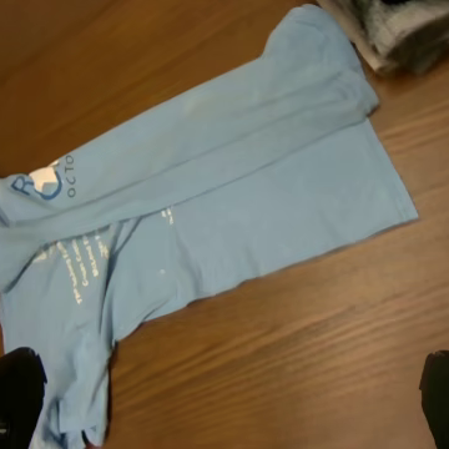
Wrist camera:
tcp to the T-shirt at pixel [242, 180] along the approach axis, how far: ~38.2 cm.
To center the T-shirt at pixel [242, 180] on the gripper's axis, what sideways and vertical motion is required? 0.9 cm right; 8.1 cm down.
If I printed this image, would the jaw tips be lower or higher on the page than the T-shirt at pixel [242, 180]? Lower.
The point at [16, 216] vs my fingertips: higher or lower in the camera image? Higher.
